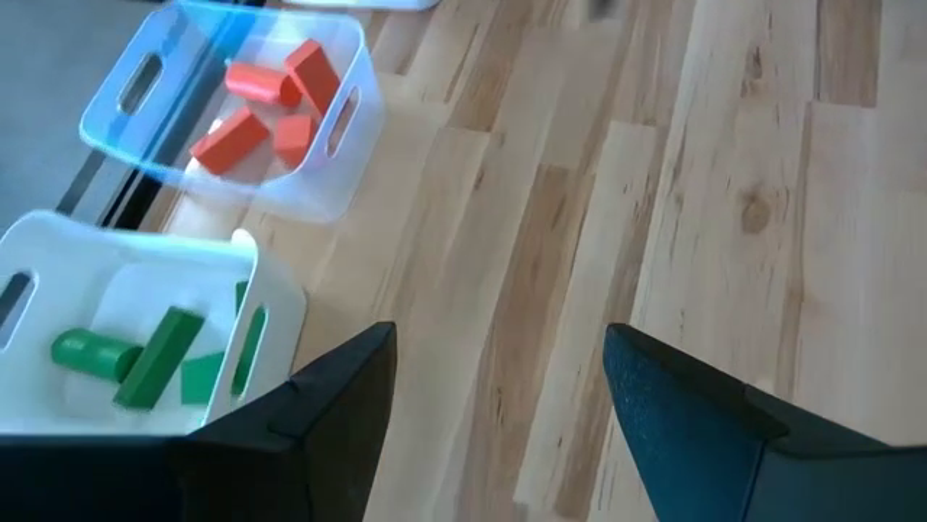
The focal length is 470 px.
Operator: In the approach direction, what's the distance between the fingertips and the red block located at column 307, row 64, in mm? Number only.
Robot: 290
Operator: Sideways adjustment for the red block located at column 307, row 64, in mm?
Robot: 133 left
